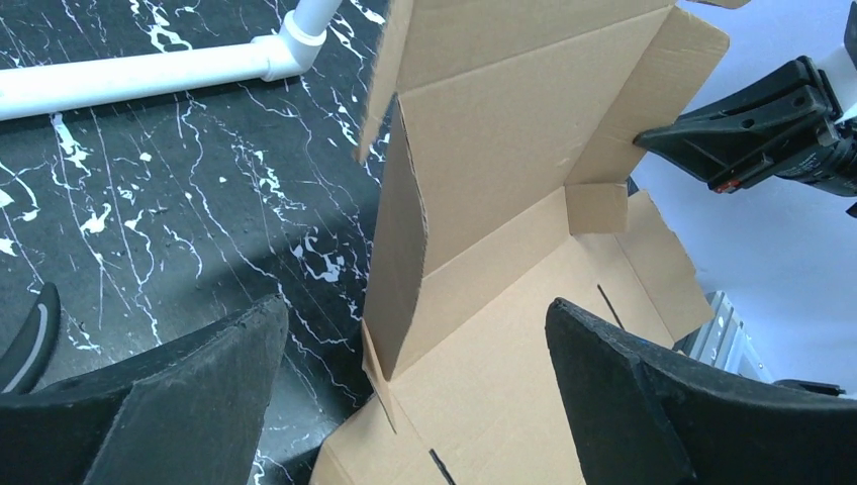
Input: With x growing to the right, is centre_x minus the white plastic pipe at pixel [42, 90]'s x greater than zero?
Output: yes
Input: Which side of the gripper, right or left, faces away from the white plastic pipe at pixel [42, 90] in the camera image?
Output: right
